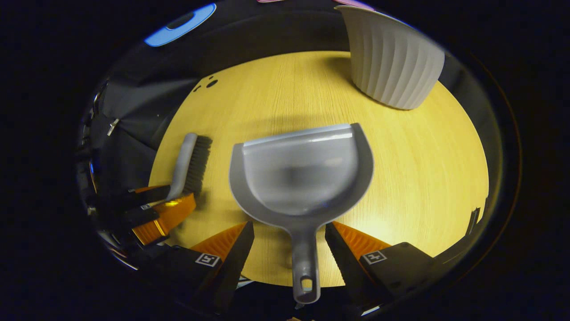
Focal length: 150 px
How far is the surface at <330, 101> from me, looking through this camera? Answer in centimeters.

24.9 cm

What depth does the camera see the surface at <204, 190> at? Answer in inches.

9.3 in

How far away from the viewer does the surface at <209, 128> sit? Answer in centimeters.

30.3 cm

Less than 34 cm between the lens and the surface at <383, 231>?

yes

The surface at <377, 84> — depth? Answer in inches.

7.2 in

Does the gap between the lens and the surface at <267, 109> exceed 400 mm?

no

